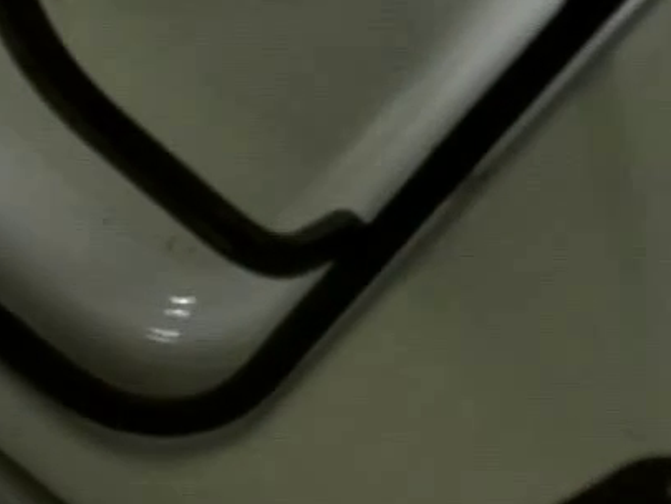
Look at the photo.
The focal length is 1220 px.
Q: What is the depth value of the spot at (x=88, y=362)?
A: 22.8 cm
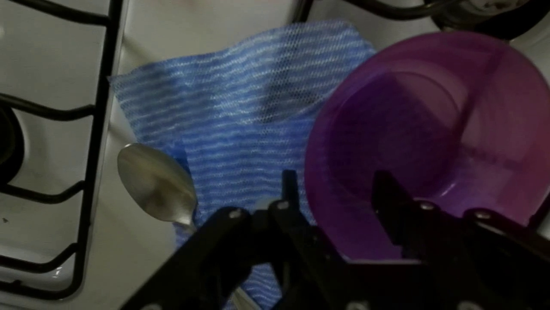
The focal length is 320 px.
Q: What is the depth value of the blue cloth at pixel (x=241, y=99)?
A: 19.7 cm
